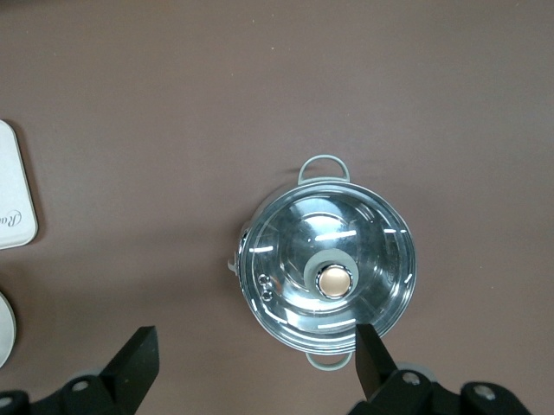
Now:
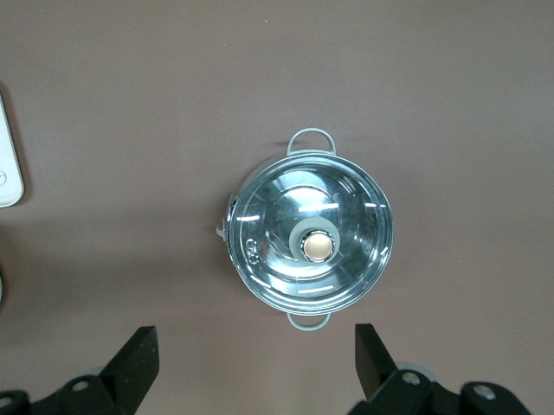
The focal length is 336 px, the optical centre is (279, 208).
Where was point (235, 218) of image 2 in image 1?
[247, 250]
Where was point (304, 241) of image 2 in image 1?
[319, 276]
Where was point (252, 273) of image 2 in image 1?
[266, 309]
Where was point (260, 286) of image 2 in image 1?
[275, 323]
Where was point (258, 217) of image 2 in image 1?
[271, 248]
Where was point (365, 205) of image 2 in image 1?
[384, 232]
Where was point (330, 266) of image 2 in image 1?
[350, 299]
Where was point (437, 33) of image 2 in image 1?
[451, 49]
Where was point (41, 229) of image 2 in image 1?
[55, 266]
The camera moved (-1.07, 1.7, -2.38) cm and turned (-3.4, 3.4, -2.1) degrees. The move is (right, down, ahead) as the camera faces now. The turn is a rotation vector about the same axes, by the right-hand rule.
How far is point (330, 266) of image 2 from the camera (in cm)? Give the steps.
In image 1: (350, 299)
Lens distortion: small
With the camera's turn undone = (350, 299) rotated by (3.4, -3.4, 2.1) degrees = (326, 279)
Shift in y = 279 - 266 = 13 px
Pixels from centre = 279 - 208 = 71 px
Depth = (focal length * move down - pixels from centre * move ahead) / shift = (336 * 1.7 - 71 * (-2.38)) / 13 = (571.2 - (-168.98)) / 13 = 740.18 / 13 = 56.9 cm
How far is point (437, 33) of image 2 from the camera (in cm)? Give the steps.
In image 1: (451, 49)
Lens distortion: small
With the camera's turn undone = (451, 49) rotated by (3.4, -3.4, 2.1) degrees = (437, 35)
Shift in y = 35 - 33 = 2 px, too small to triangulate
Estimated depth ~ 58.4 cm
